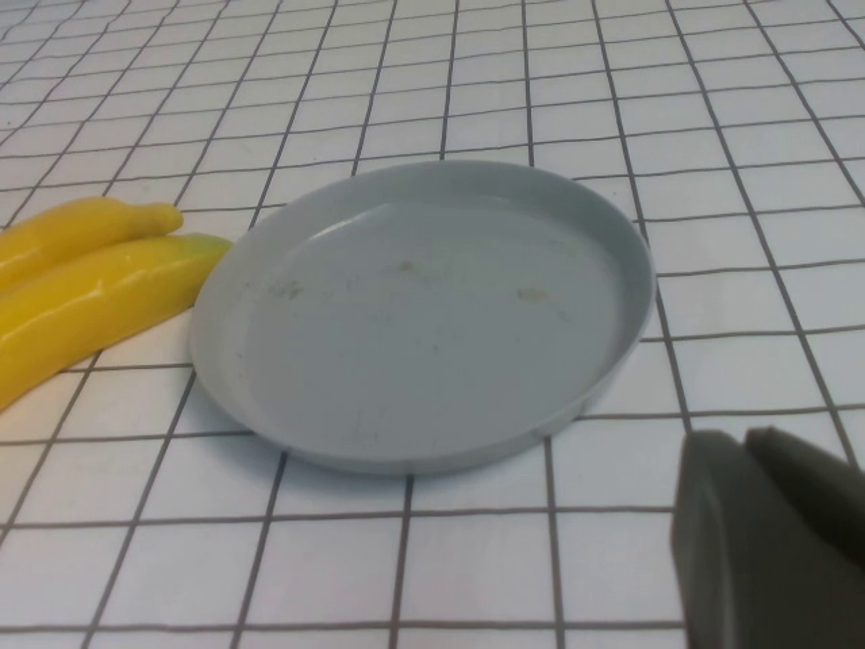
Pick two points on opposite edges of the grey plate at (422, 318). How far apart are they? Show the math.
Real size ~ 18.2 cm
Edge pixels: (193, 317), (648, 317)
Size in pixels = 648 - 193 = 455 px
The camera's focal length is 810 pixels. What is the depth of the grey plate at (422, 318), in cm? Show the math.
Distance from the camera = focal length * real size / size in pixels = 810 * 18.2 / 455 = 32.4 cm
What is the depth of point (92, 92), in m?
0.540
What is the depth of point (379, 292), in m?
0.354
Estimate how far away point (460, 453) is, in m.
0.267
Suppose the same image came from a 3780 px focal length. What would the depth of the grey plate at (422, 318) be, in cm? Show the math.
Distance from the camera = focal length * real size / size in pixels = 3780 * 18.2 / 455 = 151.2 cm
